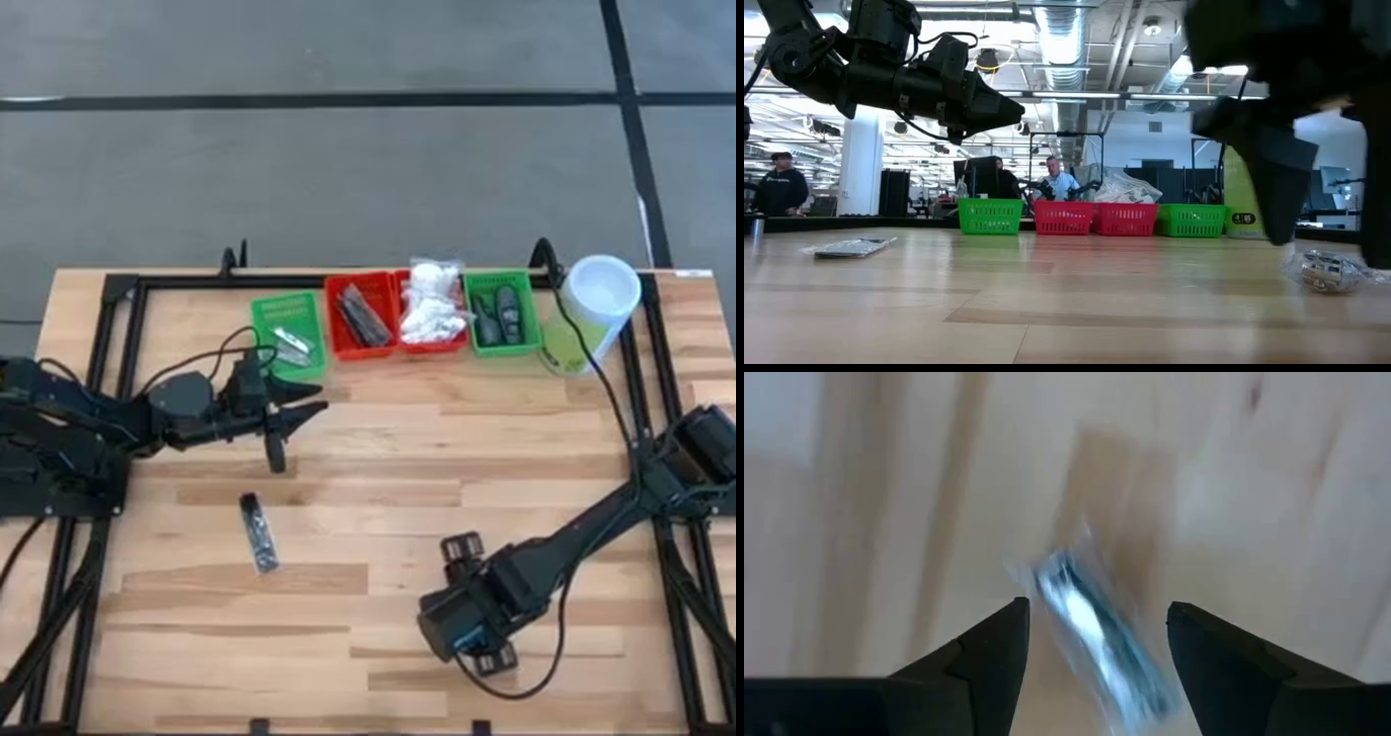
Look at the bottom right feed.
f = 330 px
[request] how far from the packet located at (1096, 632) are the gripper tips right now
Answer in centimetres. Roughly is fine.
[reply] 2
